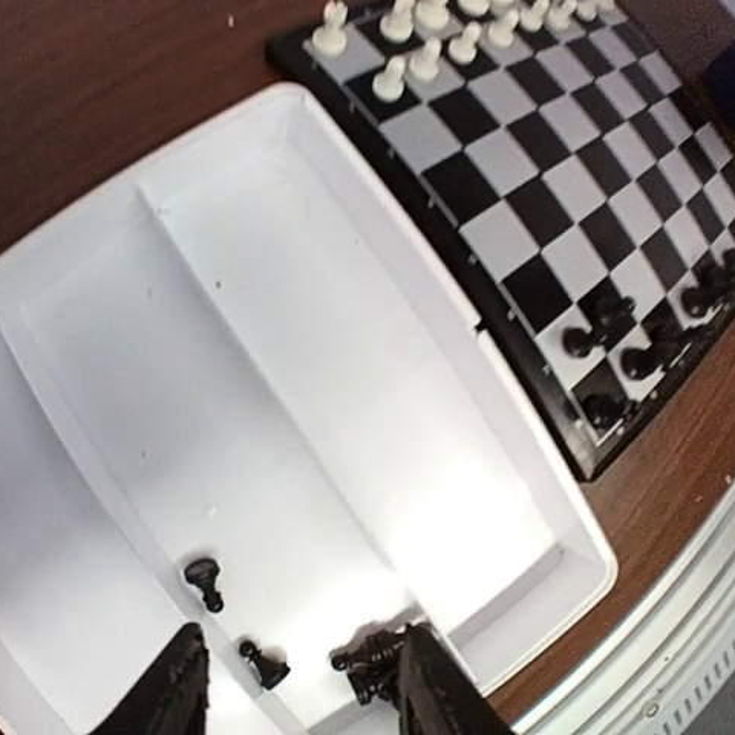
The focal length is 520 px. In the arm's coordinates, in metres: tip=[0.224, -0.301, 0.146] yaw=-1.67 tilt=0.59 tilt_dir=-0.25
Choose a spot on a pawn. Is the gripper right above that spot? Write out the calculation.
Pawn: at (271, 669)
Spot straight below the gripper: (275, 548)
Error right in the picture ~ -0.001 m
Error up in the picture ~ -0.057 m
Picture right, in the arm's axes = (cos(yaw), sin(yaw)) = (cos(-1.67), sin(-1.67)) = (-0.099, -0.995)
Picture up, in the arm's axes = (-sin(yaw), cos(yaw)) = (0.995, -0.099)
Move = error right * picture right + error up * picture up = -0.001 * (-0.099, -0.995) + (-0.057) * (0.995, -0.099) = (-0.057, 0.007) m
Goal = tip + move = (0.224, -0.301) + (-0.057, 0.007) = (0.167, -0.294) m
Length of the move = sqrt((-0.057)**2 + 0.007**2) = 0.057 m
Lined up (within 0.02 m)? 0.057 >= 0.02, so no
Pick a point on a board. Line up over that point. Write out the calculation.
Board: at (570, 182)
Spot straight below the gripper: (275, 548)
Error right in the picture ~ 0.154 m
Error up in the picture ~ 0.182 m
Picture right, in the arm's axes = (cos(yaw), sin(yaw)) = (cos(-1.67), sin(-1.67)) = (-0.099, -0.995)
Picture up, in the arm's axes = (-sin(yaw), cos(yaw)) = (0.995, -0.099)
Move = error right * picture right + error up * picture up = 0.154 * (-0.099, -0.995) + 0.182 * (0.995, -0.099) = (0.166, -0.171) m
Goal = tip + move = (0.224, -0.301) + (0.166, -0.171) = (0.390, -0.472) m
Length of the move = sqrt(0.166**2 + (-0.171)**2) = 0.238 m
Lined up before the move (within 0.02 m)? 0.238 >= 0.02, so no
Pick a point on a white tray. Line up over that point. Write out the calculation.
White tray: at (227, 363)
Spot straight below the gripper: (275, 548)
Error right in the picture ~ -0.022 m
Error up in the picture ~ 0.080 m
Picture right, in the arm's axes = (cos(yaw), sin(yaw)) = (cos(-1.67), sin(-1.67)) = (-0.099, -0.995)
Picture up, in the arm's axes = (-sin(yaw), cos(yaw)) = (0.995, -0.099)
Move = error right * picture right + error up * picture up = -0.022 * (-0.099, -0.995) + 0.080 * (0.995, -0.099) = (0.082, 0.014) m
Goal = tip + move = (0.224, -0.301) + (0.082, 0.014) = (0.306, -0.287) m
Length of the move = sqrt(0.082**2 + 0.014**2) = 0.083 m
Lined up before the move (within 0.02 m)? 0.083 >= 0.02, so no
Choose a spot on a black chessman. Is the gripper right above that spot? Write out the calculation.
Black chessman: at (199, 573)
Spot straight below the gripper: (275, 548)
Error right in the picture ~ -0.032 m
Error up in the picture ~ -0.010 m
Picture right, in the arm's axes = (cos(yaw), sin(yaw)) = (cos(-1.67), sin(-1.67)) = (-0.099, -0.995)
Picture up, in the arm's axes = (-sin(yaw), cos(yaw)) = (0.995, -0.099)
Move = error right * picture right + error up * picture up = -0.032 * (-0.099, -0.995) + (-0.010) * (0.995, -0.099) = (-0.007, 0.033) m
Goal = tip + move = (0.224, -0.301) + (-0.007, 0.033) = (0.217, -0.268) m
Length of the move = sqrt((-0.007)**2 + 0.033**2) = 0.034 m
Lined up (within 0.02 m)? 0.034 >= 0.02, so no
